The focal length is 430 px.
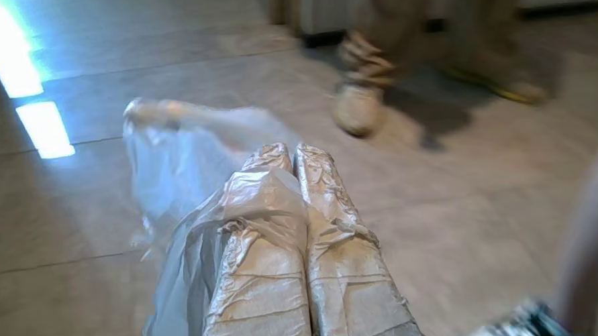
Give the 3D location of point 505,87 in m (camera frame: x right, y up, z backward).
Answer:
(0.605, 0.238, -1.369)

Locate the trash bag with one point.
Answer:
(174, 160)

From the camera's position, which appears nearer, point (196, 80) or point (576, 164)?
point (576, 164)

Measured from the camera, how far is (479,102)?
1.353 metres

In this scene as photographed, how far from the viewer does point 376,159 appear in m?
1.150

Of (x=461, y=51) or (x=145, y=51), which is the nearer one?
(x=461, y=51)

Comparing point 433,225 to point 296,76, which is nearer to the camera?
point 433,225

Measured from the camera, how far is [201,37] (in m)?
1.634

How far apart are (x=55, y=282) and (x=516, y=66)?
1387 millimetres

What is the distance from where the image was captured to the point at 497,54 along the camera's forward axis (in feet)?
4.425

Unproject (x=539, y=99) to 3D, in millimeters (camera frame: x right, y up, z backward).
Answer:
(702, 201, -1368)

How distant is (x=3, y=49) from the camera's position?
1.547 meters

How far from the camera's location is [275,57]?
1523mm

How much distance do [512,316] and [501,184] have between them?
36.3 centimetres

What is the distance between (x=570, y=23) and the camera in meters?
1.741

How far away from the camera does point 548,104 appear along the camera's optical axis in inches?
53.45

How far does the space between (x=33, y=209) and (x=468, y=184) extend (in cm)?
104.9

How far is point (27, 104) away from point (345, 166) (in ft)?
3.299
